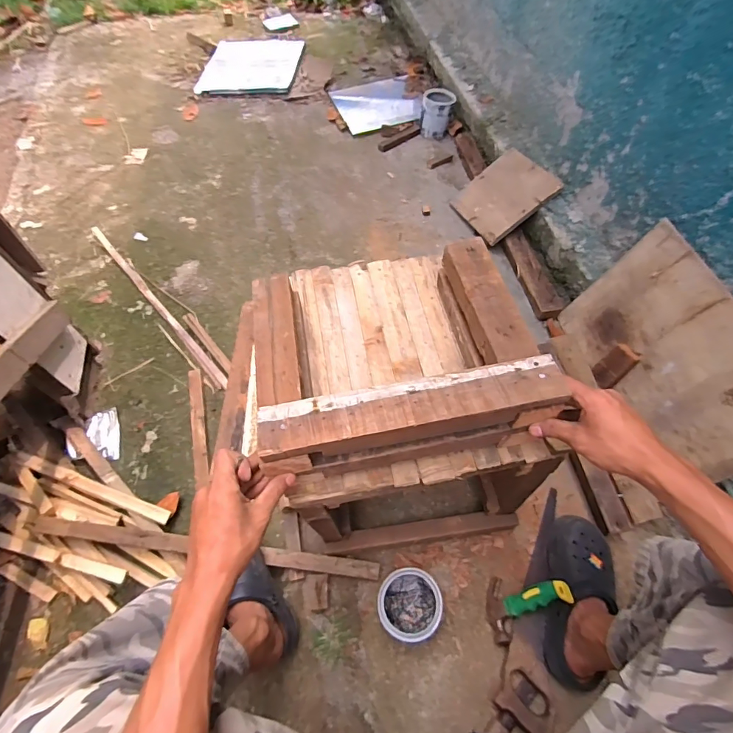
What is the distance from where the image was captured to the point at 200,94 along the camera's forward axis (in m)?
1.83

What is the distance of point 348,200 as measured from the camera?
1.42 metres

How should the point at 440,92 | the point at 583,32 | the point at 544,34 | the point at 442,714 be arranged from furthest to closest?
the point at 440,92
the point at 544,34
the point at 583,32
the point at 442,714

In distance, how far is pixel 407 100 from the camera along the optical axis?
167.3cm

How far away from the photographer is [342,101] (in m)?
1.68

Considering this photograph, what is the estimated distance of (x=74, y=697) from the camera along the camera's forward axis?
13.18 inches

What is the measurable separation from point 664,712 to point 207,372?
1.03 metres

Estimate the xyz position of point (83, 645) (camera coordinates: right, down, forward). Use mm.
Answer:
(-280, 277, 424)

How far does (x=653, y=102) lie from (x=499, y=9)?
2.521 ft

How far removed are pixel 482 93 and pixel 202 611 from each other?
1.72 m

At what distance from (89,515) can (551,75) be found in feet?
5.18

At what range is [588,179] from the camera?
3.622ft

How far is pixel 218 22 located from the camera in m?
2.19

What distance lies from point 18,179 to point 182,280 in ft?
2.94

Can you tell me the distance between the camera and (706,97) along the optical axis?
2.432ft

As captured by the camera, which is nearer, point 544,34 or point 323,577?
point 323,577

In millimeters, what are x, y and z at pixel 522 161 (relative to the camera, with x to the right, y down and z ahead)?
(470, -614, 1259)

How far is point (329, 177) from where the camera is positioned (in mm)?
1503

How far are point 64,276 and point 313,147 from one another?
37.39 inches

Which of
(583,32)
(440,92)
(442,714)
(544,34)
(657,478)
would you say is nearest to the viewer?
(657,478)

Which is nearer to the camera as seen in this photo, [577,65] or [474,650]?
[474,650]

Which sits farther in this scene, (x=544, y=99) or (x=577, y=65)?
(x=544, y=99)

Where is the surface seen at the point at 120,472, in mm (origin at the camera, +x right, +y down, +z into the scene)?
(-553, 239, 962)
